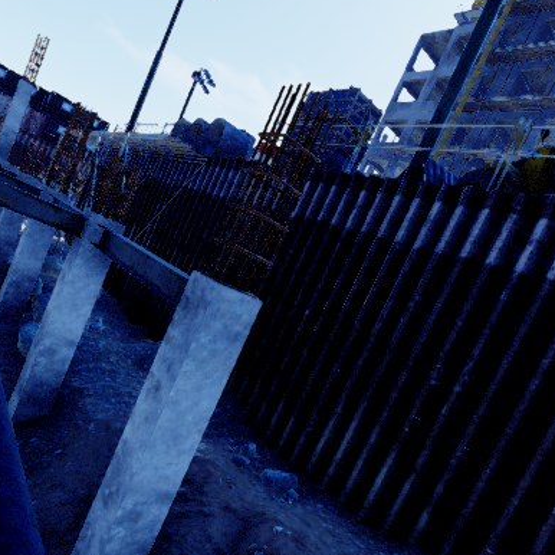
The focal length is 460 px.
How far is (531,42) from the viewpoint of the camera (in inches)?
1494

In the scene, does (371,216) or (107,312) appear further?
(107,312)

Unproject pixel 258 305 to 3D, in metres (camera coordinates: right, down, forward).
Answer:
(-0.21, 0.34, 5.08)

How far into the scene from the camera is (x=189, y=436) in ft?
16.4

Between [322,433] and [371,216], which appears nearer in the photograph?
[322,433]

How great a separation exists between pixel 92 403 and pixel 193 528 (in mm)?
4487

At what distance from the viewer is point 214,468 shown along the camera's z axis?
771 centimetres

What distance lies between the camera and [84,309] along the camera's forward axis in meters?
9.03

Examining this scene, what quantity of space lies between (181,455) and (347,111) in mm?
10932

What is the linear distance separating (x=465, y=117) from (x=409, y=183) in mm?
35100

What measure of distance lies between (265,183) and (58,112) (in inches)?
2174

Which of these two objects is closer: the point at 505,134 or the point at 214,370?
the point at 214,370

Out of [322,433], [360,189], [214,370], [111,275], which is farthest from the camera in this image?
[111,275]

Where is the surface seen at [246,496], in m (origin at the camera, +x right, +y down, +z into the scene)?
(-0.50, 3.58, 7.05)

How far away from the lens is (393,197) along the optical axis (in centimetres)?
975

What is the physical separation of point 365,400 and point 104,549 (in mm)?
5016

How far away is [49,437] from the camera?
27.4 ft

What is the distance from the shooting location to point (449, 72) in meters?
43.3

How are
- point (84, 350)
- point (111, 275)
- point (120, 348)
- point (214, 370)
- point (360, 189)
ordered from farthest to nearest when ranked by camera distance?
1. point (111, 275)
2. point (120, 348)
3. point (84, 350)
4. point (360, 189)
5. point (214, 370)

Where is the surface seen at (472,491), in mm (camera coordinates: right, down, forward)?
(2854, 3129, 6232)

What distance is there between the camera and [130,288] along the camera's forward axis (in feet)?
59.7

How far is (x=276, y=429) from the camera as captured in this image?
9.73 metres

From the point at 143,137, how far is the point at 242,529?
47.4 ft
